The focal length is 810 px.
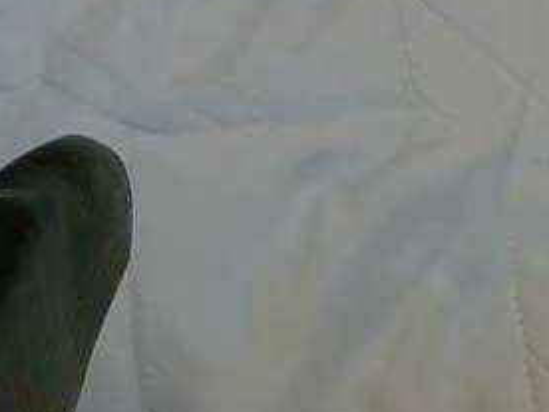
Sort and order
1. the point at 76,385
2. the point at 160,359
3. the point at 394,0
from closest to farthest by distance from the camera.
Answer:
the point at 76,385
the point at 160,359
the point at 394,0

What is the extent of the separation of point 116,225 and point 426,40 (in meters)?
0.174

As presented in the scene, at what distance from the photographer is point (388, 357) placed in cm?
21.7

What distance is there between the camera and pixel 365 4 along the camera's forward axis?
25.9 centimetres

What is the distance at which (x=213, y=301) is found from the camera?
0.224 meters

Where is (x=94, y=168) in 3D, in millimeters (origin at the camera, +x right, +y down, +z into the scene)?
(-21, -5, 97)

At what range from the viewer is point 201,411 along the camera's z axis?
22.2 cm

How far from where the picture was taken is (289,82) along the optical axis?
0.245 m

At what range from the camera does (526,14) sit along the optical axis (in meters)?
0.261

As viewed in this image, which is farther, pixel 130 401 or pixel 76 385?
pixel 130 401

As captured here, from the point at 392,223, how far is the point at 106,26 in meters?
0.108

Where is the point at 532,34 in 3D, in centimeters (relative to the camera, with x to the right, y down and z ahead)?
(8.5, -5.6, 25.7)

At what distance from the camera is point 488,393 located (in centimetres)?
21.4

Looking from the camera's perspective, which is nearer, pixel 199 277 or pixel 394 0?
pixel 199 277

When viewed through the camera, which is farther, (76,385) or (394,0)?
(394,0)

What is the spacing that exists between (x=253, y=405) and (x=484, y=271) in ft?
0.235

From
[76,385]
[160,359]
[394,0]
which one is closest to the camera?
[76,385]

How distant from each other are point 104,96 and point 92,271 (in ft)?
0.514

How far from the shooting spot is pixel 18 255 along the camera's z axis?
0.072m

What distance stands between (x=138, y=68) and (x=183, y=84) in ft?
0.050

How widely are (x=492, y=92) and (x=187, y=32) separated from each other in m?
0.098

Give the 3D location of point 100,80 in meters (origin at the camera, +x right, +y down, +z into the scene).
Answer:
(-0.053, -0.038, 0.245)

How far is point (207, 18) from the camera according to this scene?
0.833 ft
